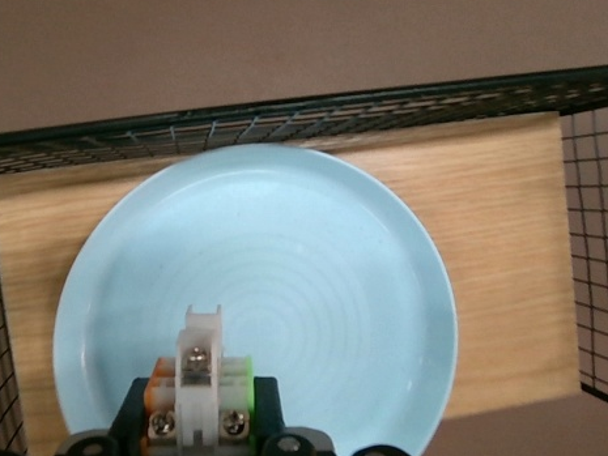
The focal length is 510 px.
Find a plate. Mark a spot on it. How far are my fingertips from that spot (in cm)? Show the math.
Where the fingertips would meet: at (205, 407), depth ≈ 16.4 cm
Plate: at (324, 272), depth ≈ 24.7 cm
Forward = object depth − fingertip depth = 24.7 − 16.4 = 8.3 cm
Right of the fingertips ≈ 5.3 cm
Down from the fingertips ≈ -3.5 cm
Straight-line distance = √(forward² + right² + down²) = √(8.3² + 5.3² + (-3.5)²) = 10.5 cm
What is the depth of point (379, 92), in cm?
15.9
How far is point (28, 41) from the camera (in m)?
0.38
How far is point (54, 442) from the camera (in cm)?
24.0
